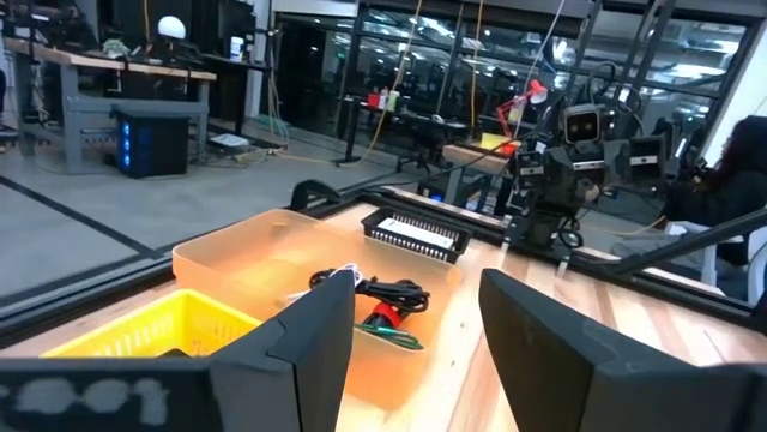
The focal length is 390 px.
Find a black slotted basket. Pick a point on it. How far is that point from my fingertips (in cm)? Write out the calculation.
Where the fingertips would meet: pixel (422, 288), depth ≈ 11.0 cm
Black slotted basket: pixel (446, 232), depth ≈ 64.4 cm
Forward = object depth - fingertip depth = 64.4 - 11.0 = 53.4 cm
Right of the fingertips ≈ 8.9 cm
Down from the fingertips ≈ 0.1 cm
Distance = √(forward² + right² + down²) = √(53.4² + 8.9² + 0.1²) = 54.1 cm
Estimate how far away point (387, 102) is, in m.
4.582
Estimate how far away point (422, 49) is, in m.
4.587
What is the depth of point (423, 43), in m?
4.579
